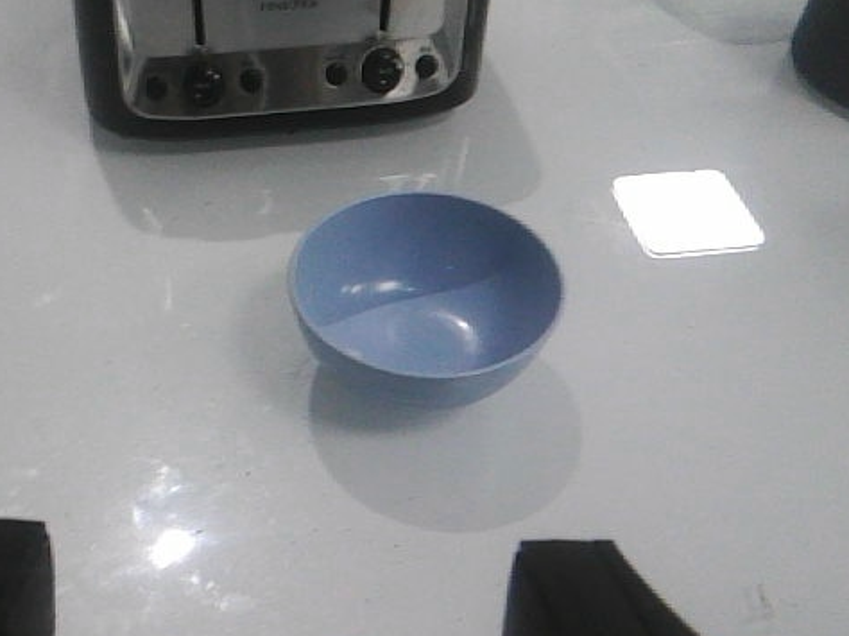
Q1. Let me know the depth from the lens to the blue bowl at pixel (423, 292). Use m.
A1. About 0.488 m.

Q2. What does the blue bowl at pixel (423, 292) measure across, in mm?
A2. About 130 mm.

